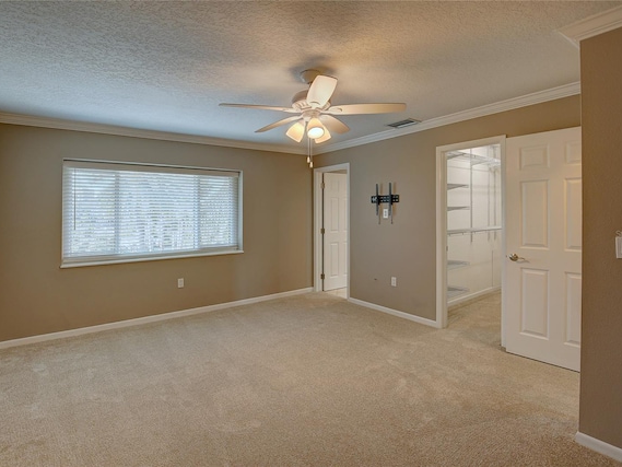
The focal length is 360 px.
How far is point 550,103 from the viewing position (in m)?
3.09

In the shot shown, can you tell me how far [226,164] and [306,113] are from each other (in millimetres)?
2661

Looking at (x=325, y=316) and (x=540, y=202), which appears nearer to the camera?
(x=540, y=202)

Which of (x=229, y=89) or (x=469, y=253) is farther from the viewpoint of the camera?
(x=469, y=253)

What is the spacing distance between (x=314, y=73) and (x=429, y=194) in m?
2.20

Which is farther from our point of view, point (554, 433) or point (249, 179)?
point (249, 179)

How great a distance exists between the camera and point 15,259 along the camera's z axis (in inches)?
139

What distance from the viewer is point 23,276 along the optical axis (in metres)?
3.58

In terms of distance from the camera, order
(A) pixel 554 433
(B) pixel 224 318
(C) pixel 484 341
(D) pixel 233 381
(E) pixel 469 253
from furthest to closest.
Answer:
(E) pixel 469 253, (B) pixel 224 318, (C) pixel 484 341, (D) pixel 233 381, (A) pixel 554 433

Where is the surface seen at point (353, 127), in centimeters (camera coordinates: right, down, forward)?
(50, -125, 421)

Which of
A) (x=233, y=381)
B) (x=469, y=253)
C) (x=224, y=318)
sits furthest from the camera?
(x=469, y=253)

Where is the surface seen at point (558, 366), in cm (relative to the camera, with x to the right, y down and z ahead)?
(207, 112, 302)

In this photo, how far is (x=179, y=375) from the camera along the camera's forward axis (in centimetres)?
287

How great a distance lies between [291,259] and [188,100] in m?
3.04

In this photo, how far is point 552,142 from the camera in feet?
9.84

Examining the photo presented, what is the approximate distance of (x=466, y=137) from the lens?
3.73 metres

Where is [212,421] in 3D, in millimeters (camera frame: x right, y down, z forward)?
(-623, 1188, 2234)

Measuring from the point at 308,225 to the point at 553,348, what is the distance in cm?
363

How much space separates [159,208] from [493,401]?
4.04 meters

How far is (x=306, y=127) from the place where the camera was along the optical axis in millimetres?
2721

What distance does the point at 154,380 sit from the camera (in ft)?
9.19

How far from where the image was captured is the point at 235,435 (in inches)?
82.3

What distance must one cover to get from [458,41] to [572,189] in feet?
5.41
